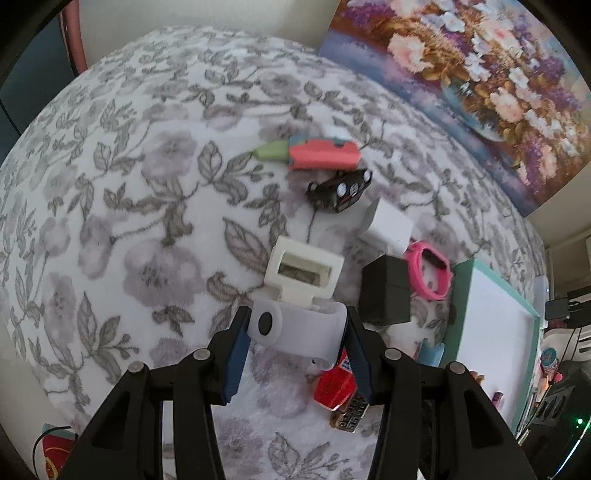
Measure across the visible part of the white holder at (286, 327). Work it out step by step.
True size ≈ 4.2 cm
Edge pixels: (249, 321), (342, 338)
Size in pixels = √((342 - 249)² + (338 - 321)²) = 95 px
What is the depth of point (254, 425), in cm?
13.8
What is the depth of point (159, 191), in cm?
17.6
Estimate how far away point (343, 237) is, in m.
0.200
